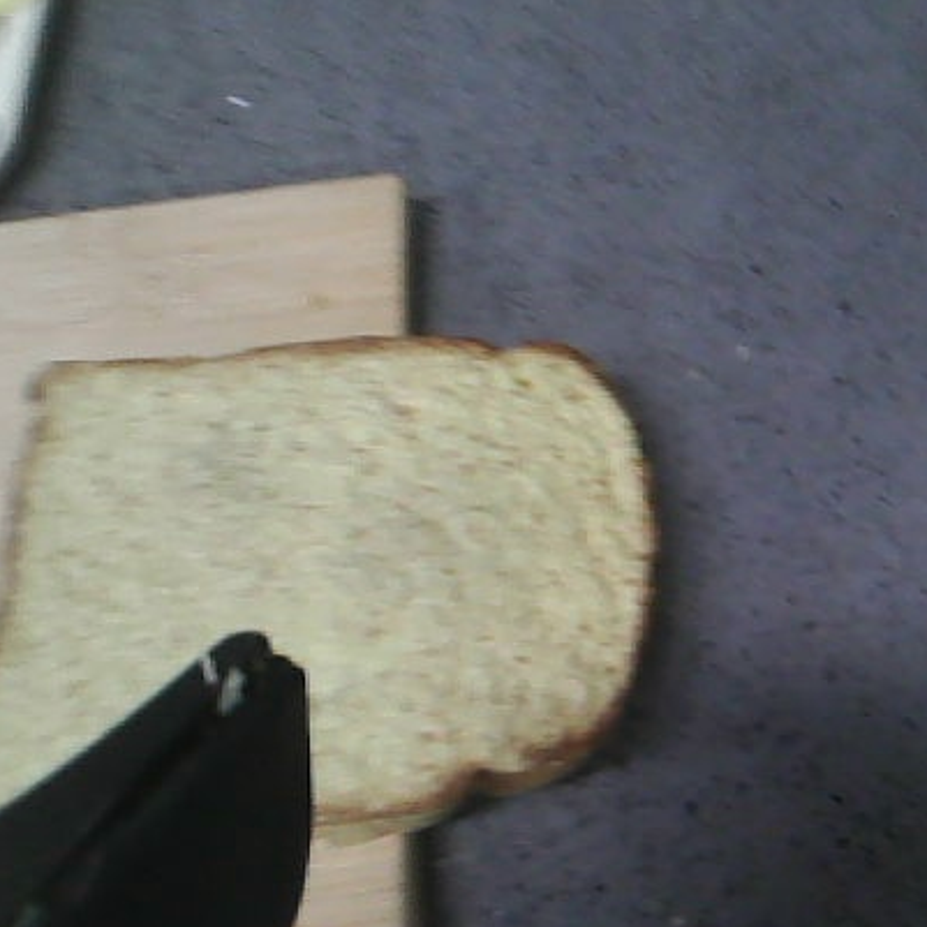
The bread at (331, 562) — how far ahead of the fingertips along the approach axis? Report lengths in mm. Around 125 mm
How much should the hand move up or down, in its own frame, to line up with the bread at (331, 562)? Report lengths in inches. Down 2.1 in
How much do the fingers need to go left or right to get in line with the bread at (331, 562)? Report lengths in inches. Left 2.5 in
